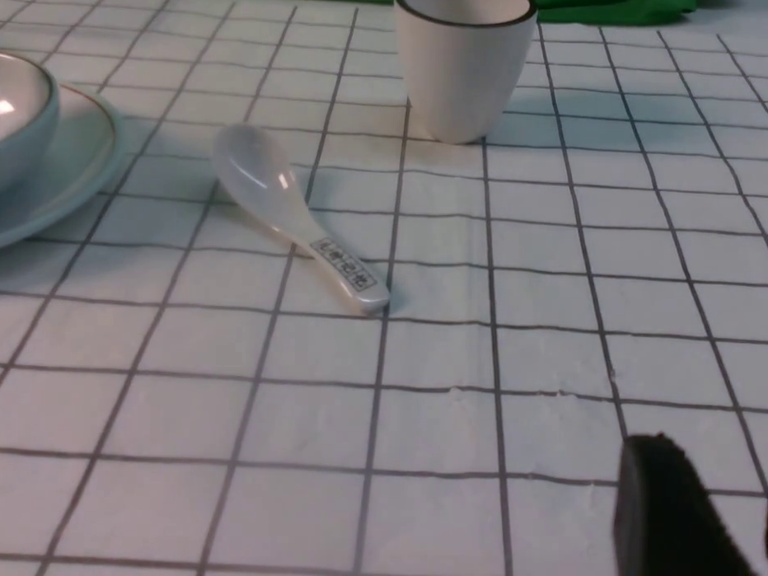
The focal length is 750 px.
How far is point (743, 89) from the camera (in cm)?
53.3
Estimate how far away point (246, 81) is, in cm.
49.3
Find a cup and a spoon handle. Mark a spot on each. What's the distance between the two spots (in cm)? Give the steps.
Cup: pixel (456, 95), depth ≈ 41.5 cm
Spoon handle: pixel (361, 284), depth ≈ 33.4 cm
Offset across the image ≈ 11.5 cm
Depth offset = 41.5 − 33.4 = 8.1 cm
Distance = √(offset across the image² + depth offset²) = √(11.5² + 8.1²) = 14.1 cm
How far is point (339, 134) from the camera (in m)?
0.448
